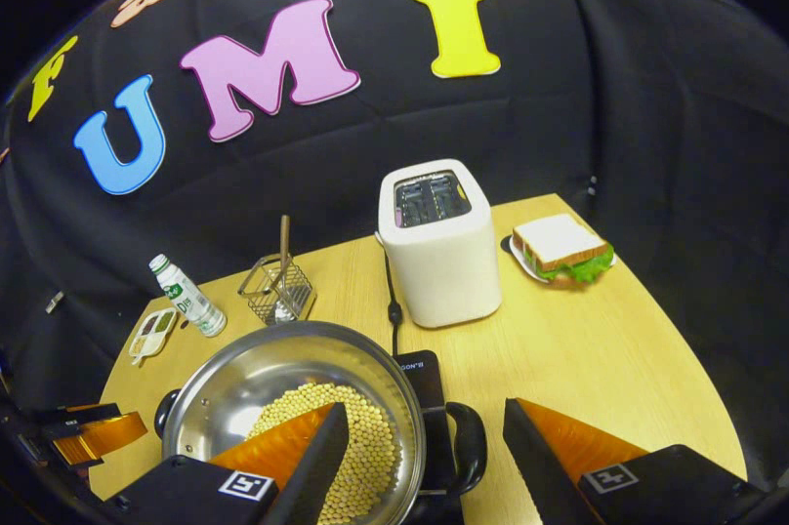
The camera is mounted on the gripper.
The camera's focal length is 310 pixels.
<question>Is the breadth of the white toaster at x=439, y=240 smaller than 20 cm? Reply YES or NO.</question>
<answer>YES</answer>
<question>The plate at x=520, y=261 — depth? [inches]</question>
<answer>Approximately 17.9 in.</answer>
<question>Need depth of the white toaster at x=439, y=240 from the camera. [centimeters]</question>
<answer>Roughly 31.6 cm.</answer>
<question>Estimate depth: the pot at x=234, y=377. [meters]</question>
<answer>Estimated at 0.289 m.</answer>
